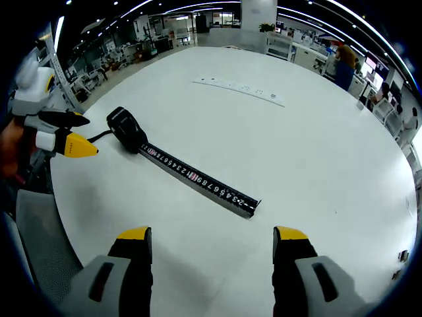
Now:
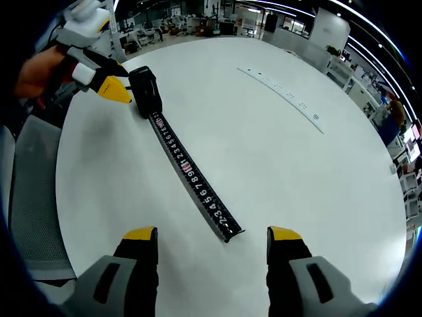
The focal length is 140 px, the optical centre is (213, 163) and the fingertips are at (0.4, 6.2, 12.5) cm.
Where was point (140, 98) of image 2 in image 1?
[123, 138]
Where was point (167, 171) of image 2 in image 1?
[177, 187]
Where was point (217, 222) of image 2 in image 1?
[237, 205]
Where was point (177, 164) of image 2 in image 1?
[185, 177]
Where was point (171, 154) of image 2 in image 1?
[176, 172]
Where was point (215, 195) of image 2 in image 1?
[226, 186]
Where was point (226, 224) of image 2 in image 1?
[245, 204]
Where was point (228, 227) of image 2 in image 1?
[248, 205]
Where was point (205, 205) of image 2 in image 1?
[223, 197]
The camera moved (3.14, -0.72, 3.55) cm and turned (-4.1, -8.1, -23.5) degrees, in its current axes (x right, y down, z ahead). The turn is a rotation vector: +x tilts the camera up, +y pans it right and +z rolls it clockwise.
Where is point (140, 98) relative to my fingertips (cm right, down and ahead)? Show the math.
Match in image 1: (123, 138)
Lens distortion: too large to triangulate
Depth by eye ≈ 19.6 cm
Right of the camera ≈ -12.5 cm
Down from the camera ≈ -11.2 cm
Offset = (right, down, depth) - fingertips = (-12.5, -11.2, 19.6) - (0.4, 6.2, 12.5) = (-12.9, -17.4, 7.1) cm
If I closed now, would that point be between the fingertips? no
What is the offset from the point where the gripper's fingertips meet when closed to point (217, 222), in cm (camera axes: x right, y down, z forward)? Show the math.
Match in image 1: (237, 205)
Lens distortion: small
With the camera's turn undone = (237, 205) rotated by (4.1, 8.1, 23.5) degrees = (240, 206)
Parallax in x = 240 - 217 = 23 px
Pixels from centre = 240 - 213 = 27 px
Depth = (focal length · move right - pixels from centre · move ahead) / parallax = (140 · 3.14 - 27 · 3.55) / 23 = (439.6 - 95.85) / 23 = 343.75 / 23 = 14.9 cm
Right of the camera ≈ 0.4 cm
Down from the camera ≈ 6.7 cm
Offset = (right, down, depth) - fingertips = (0.4, 6.7, 14.9) - (0.4, 6.2, 12.5) = (0.0, 0.5, 2.4) cm
If I closed now, would that point be between the fingertips? no
